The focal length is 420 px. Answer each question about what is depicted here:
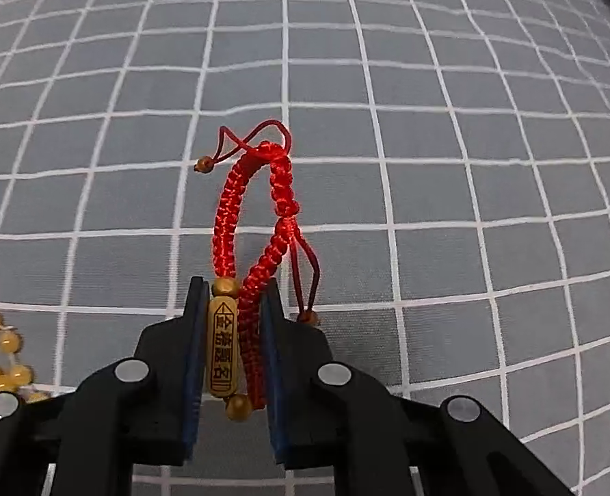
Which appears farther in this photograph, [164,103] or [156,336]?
[164,103]

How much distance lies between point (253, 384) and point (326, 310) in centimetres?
7.3

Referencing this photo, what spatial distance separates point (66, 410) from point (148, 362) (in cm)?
1.9

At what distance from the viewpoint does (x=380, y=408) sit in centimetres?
7.2

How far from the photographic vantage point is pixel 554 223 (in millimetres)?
207

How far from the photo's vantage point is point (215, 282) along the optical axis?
0.390ft

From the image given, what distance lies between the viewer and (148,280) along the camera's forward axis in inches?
6.86

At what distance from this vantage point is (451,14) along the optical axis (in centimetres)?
27.3

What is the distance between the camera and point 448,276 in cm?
19.1

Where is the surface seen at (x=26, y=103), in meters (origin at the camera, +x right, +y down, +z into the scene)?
(-0.168, -0.085, 0.204)

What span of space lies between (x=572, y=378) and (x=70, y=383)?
235mm

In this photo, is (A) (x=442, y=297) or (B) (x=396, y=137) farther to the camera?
(B) (x=396, y=137)

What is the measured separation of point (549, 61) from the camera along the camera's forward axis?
263mm

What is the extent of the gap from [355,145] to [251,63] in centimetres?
8.2

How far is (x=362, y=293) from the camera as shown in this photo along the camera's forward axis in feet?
0.601

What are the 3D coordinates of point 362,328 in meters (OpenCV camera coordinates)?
(0.025, 0.034, 0.178)

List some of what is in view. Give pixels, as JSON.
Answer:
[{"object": "red braided cord bracelet", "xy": [247, 209]}]

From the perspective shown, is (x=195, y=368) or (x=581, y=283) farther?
(x=581, y=283)
